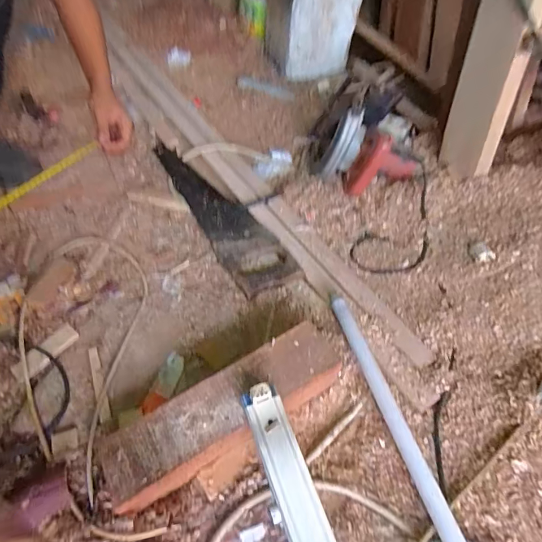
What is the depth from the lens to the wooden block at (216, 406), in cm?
56.7
